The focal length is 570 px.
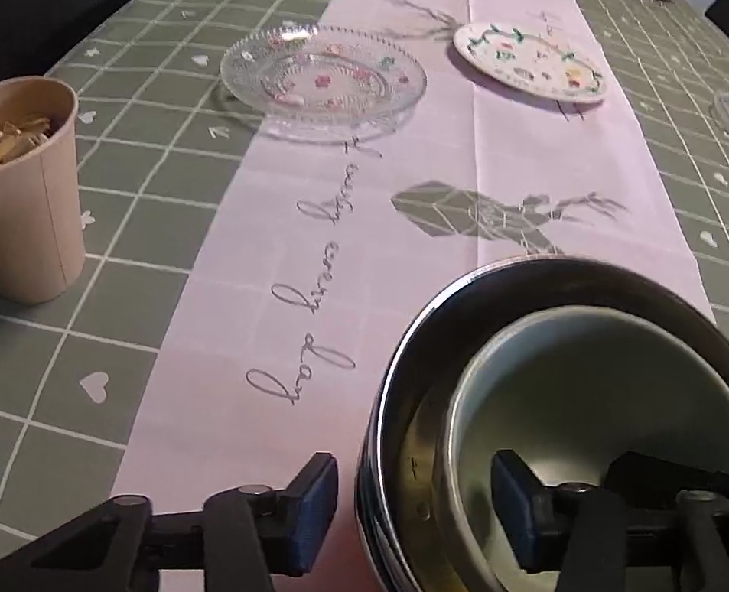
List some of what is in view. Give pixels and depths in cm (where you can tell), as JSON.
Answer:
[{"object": "painted white plate", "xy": [531, 61], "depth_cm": 48.6}, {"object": "glass plate", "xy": [324, 75]}, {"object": "steel bowl", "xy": [407, 430]}, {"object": "pale green bowl", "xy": [606, 400], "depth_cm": 15.9}, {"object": "paper cup", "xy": [13, 186], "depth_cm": 19.2}]

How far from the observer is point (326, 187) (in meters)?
0.33

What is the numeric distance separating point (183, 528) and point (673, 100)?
1.993 feet

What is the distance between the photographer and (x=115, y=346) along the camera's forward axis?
243mm

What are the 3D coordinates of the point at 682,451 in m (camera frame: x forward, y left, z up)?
(0.147, -0.095, -0.046)

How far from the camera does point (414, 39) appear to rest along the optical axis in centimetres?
48.9

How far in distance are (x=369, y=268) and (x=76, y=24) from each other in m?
0.42

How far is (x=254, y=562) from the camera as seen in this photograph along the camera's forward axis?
7.5cm

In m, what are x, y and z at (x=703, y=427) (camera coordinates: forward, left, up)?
(0.143, -0.099, -0.038)

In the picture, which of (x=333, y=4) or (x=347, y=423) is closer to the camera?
(x=347, y=423)

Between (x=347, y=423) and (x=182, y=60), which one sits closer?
(x=347, y=423)

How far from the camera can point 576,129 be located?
42.5 cm

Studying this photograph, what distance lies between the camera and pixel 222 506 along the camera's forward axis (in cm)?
9.4

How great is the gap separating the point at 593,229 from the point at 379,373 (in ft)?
0.60

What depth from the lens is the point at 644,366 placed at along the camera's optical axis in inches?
5.99

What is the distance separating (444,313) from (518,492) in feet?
0.17

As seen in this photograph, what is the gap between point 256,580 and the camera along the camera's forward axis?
70 millimetres

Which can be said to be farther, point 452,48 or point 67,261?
point 452,48
